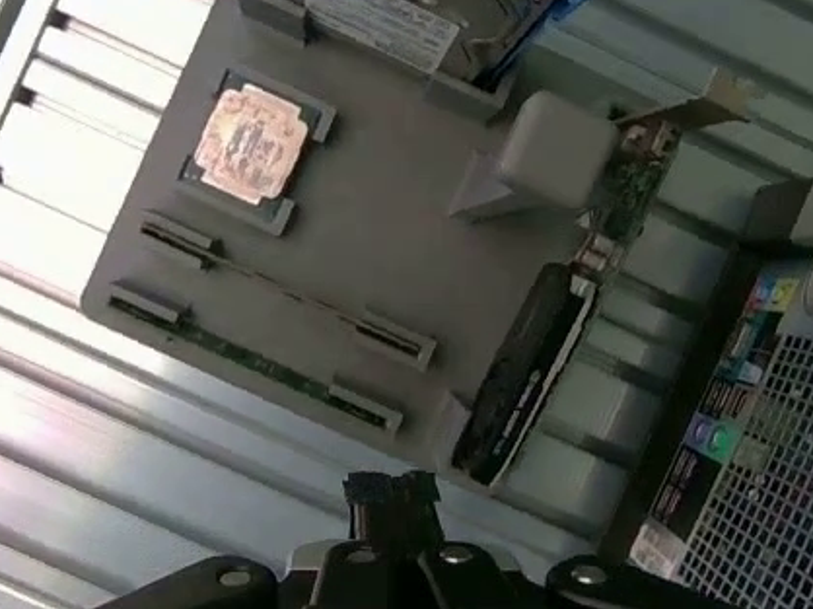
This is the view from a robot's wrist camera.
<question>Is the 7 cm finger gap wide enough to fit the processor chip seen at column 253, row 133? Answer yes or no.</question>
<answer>Yes</answer>
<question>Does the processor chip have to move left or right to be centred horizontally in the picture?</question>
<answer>Right</answer>
